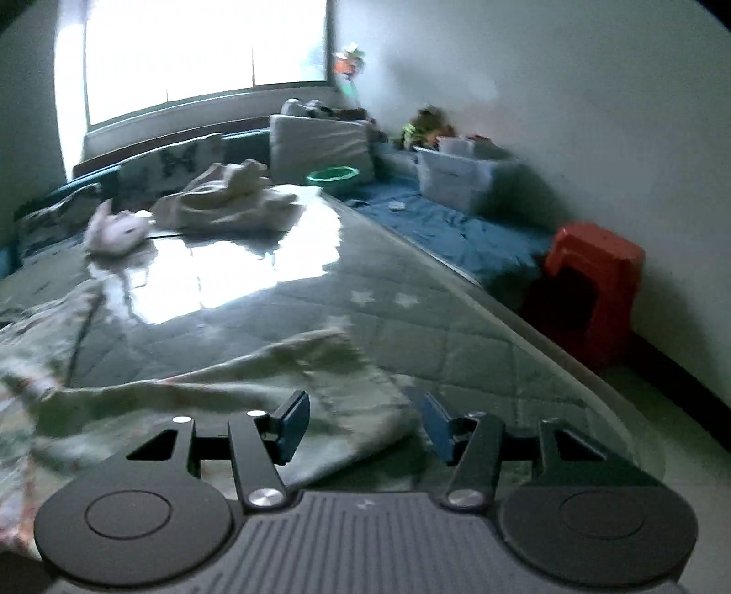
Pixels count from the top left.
(1) Estimate the distance between the camera and the spot at x=301, y=63. I need it in cm. Leave out the unit.
Solution: 222.4
(2) How far is it from the spot at x=301, y=63 over to the spot at x=510, y=321? I need it in cm. Leave out the unit.
Solution: 295.7
(3) Distance of the spot at x=510, y=321 from camera < 39 cm?
Solution: yes
(4) The spot at x=88, y=386 — depth? I need it in cm. Leave out the unit.
Solution: 19.2
(5) What's the distance to the spot at x=499, y=409 from the camera position? I need it in cm. Leave out the unit.
Solution: 18.7
